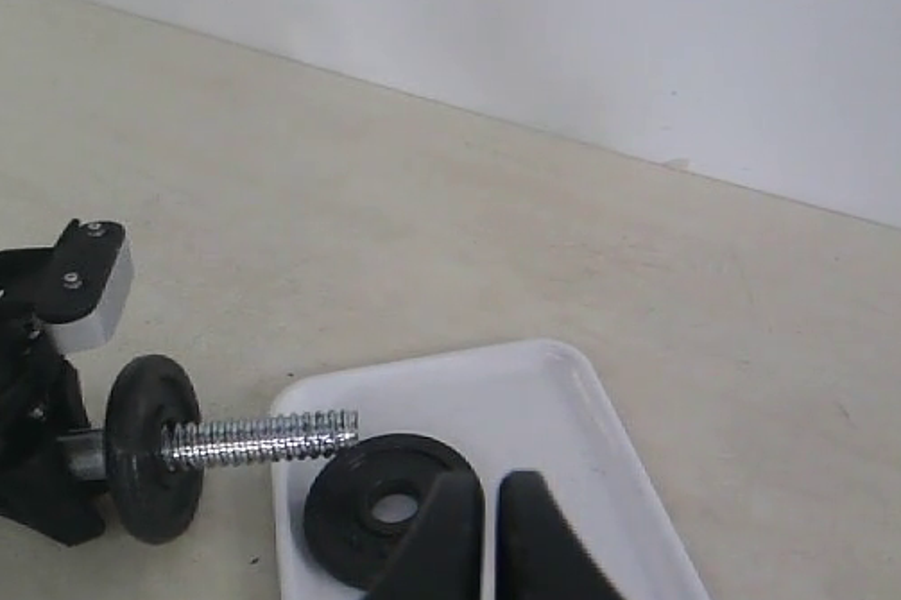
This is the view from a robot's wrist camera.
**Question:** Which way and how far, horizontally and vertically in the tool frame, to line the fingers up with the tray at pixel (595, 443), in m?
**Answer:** Aligning the claw with the tray at pixel (595, 443) in the tool frame takes 0.058 m to the right and 0.186 m down.

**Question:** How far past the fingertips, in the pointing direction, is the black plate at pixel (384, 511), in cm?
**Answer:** 29.8 cm ahead.

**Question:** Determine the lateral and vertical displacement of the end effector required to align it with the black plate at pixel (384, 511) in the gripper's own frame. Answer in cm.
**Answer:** Move the gripper 5.8 cm to the left and 19.8 cm down.

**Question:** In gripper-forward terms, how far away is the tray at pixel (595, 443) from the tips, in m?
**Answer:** Close to 0.345 m.

